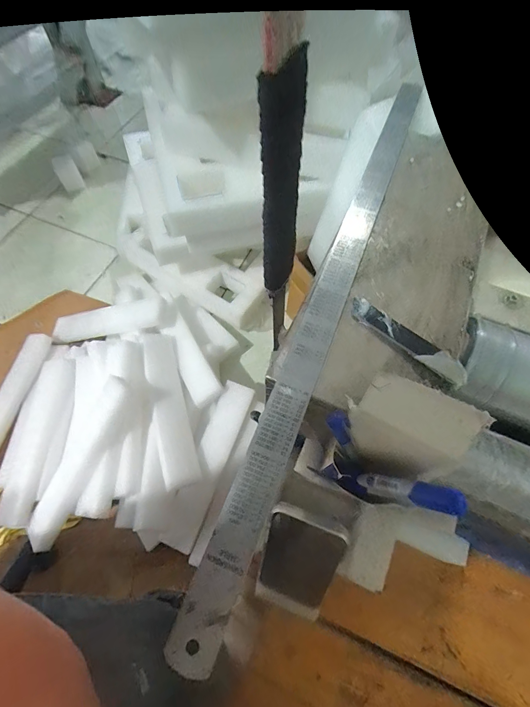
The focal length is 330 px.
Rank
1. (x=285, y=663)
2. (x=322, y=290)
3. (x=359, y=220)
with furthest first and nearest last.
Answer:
1. (x=285, y=663)
2. (x=359, y=220)
3. (x=322, y=290)

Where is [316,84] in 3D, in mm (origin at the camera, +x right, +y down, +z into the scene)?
(96, -498, 613)

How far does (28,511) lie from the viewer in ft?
2.36

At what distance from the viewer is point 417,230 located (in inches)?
12.41

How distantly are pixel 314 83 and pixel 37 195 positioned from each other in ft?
3.35

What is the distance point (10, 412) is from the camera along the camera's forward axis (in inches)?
33.31

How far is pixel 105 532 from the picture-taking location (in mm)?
758

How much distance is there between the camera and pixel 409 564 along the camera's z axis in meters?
0.45

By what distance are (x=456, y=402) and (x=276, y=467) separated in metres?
0.12

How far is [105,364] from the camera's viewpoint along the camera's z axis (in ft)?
2.48

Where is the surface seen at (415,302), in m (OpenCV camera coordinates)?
(0.126, -0.042, 0.278)

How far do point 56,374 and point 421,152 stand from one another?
0.90 meters

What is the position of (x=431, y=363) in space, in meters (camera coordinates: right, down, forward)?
(0.123, 0.007, 0.246)

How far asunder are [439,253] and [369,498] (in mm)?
224

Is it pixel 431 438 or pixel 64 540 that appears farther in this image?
pixel 64 540

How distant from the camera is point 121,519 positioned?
68.3cm

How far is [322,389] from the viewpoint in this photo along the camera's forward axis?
0.24m

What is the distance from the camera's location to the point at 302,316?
0.27m

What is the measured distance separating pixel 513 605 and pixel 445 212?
501mm

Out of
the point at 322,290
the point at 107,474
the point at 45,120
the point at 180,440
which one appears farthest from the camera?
the point at 45,120

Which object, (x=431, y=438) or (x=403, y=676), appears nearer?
(x=431, y=438)

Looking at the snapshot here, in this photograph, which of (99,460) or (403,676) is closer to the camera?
(403,676)

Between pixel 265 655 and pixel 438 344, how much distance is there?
0.43 metres
